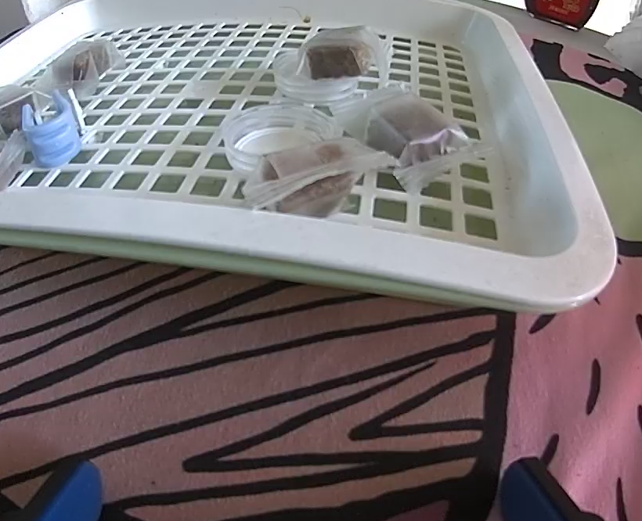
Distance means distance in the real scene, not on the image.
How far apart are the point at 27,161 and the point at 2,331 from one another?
0.264 feet

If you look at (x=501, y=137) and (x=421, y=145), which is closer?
(x=421, y=145)

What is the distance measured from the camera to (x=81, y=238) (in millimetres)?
112

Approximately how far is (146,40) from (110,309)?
21.1 centimetres

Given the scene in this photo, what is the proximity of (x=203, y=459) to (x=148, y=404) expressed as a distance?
0.02 meters

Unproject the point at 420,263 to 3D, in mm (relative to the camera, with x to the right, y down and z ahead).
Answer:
(22, 0, 106)

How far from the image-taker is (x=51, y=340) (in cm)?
13.0

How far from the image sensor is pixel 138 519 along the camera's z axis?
0.10m

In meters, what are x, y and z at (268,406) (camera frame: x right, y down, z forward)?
(-0.013, 0.037, 0.119)

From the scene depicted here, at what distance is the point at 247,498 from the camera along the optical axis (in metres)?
0.10

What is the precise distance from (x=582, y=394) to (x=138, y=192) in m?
0.16

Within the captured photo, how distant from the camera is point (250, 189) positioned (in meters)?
0.12

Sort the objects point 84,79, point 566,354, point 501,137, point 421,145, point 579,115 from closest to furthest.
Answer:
point 566,354 < point 421,145 < point 501,137 < point 84,79 < point 579,115

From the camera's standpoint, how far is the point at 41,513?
70 mm

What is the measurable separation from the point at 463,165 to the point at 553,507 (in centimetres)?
13.0

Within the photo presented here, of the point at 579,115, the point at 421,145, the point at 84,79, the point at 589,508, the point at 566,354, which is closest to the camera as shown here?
the point at 589,508

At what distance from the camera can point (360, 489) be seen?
0.10 m

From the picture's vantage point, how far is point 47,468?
10.2 cm

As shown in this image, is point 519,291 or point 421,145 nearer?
point 519,291

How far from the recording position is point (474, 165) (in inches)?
7.03

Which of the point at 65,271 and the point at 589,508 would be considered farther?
the point at 65,271

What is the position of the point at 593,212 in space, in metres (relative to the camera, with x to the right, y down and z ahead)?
(0.079, -0.016, 0.125)

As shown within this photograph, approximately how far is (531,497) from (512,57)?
197 millimetres
